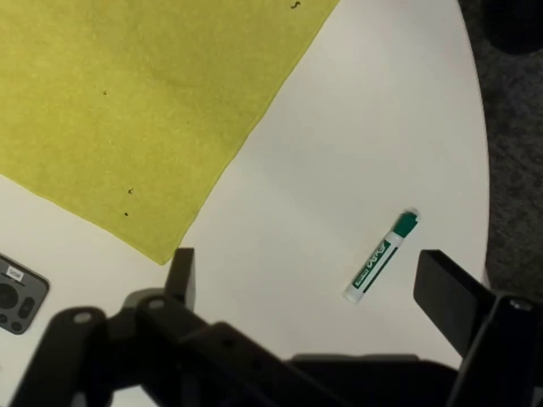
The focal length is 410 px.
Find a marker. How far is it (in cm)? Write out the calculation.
Location: (379, 256)
Edges: (349, 299), (414, 212)
Size in the image = sqrt((414 - 349)**2 + (299 - 212)**2) = 109 px
Physical size ~ 12.3 cm
Distance from the camera = focal length * physical size / size in the image = 410 * 12.3 / 109 = 46.3 cm
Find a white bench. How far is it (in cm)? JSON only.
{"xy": [284, 215], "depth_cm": 47.0}
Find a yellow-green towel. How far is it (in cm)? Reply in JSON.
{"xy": [119, 112], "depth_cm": 44.9}
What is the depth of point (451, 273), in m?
0.136
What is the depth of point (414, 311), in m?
0.489
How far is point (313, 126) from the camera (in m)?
0.446
